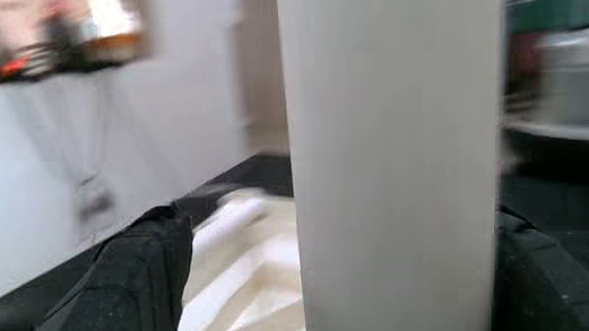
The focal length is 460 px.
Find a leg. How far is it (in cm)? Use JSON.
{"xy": [390, 181], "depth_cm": 6.6}
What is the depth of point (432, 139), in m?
0.06
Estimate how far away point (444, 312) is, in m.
0.07
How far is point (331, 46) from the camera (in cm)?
6.5
